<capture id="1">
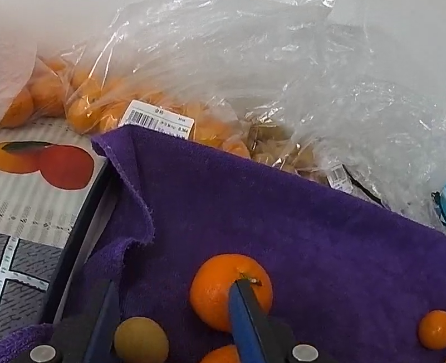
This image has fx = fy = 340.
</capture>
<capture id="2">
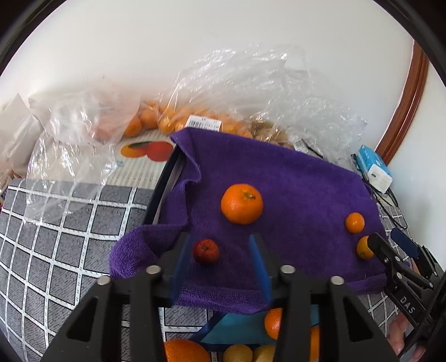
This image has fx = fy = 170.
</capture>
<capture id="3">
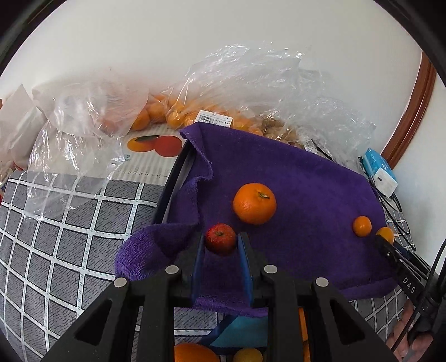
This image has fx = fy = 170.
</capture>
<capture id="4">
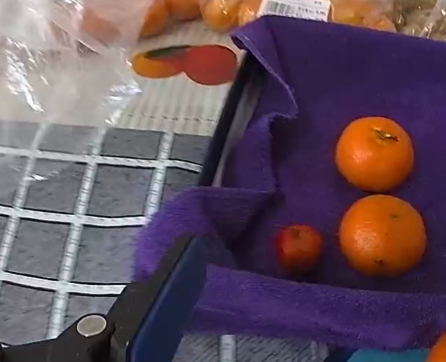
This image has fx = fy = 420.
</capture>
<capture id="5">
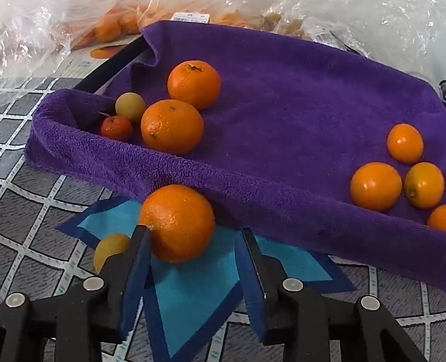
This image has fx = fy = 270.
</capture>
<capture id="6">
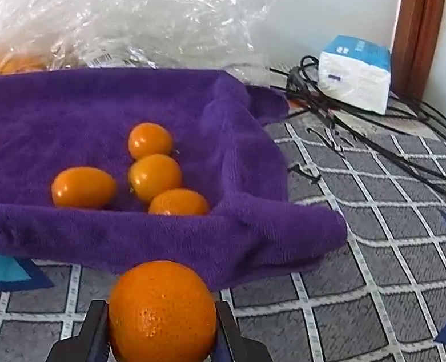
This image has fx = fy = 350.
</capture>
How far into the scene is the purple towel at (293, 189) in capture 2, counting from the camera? 232 millimeters from the camera.
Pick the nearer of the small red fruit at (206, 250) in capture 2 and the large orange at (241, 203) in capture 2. The small red fruit is closer.
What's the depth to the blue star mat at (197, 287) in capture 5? That's 128 millimeters.
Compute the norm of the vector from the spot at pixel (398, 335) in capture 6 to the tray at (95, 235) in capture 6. I'd say 177 millimeters.
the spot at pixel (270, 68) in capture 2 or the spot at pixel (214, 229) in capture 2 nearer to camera The spot at pixel (214, 229) in capture 2 is in front.
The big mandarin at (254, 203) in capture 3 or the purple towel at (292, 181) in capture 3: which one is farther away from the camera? The purple towel is the farther one.
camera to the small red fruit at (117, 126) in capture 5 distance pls It's roughly 169 millimeters from the lens.
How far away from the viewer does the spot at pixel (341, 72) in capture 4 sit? Estimated at 281 millimeters.
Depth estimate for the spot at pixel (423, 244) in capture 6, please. 229 millimeters, roughly.
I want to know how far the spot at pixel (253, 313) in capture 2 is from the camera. Maybe 121 millimeters.
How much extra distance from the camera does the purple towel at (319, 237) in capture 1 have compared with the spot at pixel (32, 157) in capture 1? 41 millimeters.
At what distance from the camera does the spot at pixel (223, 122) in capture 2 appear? It's 265 millimeters away.
